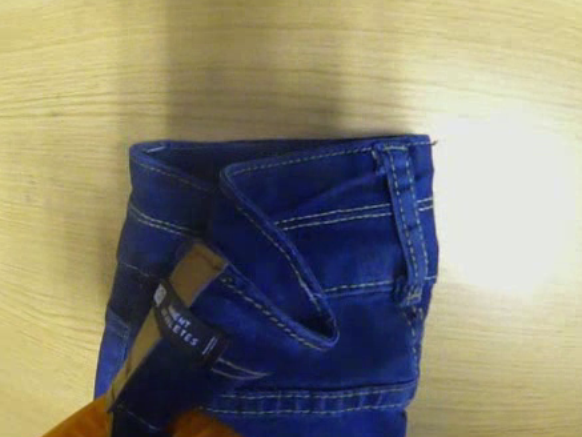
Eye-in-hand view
Question: What's the range from the camera to the surface at <267, 256>? [centimeters] Roughly is fine.
Answer: about 16 centimetres

Question: Looking at this photo, what's the depth of the surface at <426, 409>? [centimeters] Roughly is fine.
Answer: about 19 centimetres

Question: checking depth order, the surface at <373, 397> or the surface at <83, 285> nearer the camera?
Answer: the surface at <373, 397>

Question: Work out how much farther the surface at <11, 280> lies from the camera than the surface at <482, 115> does. [centimeters] Roughly is fine.
Answer: about 5 centimetres

Question: Please tell me the depth of the surface at <478, 139> as seen from the camera. [centimeters] Roughly is fine.
Answer: about 17 centimetres

Question: I want to know how far the surface at <267, 256> is from the surface at <11, 280>. [centimeters] Roughly is fine.
Answer: about 17 centimetres

Question: what is distance between the surface at <426, 409> and the surface at <478, 139>
[centimeters] Roughly is fine.
Answer: about 14 centimetres

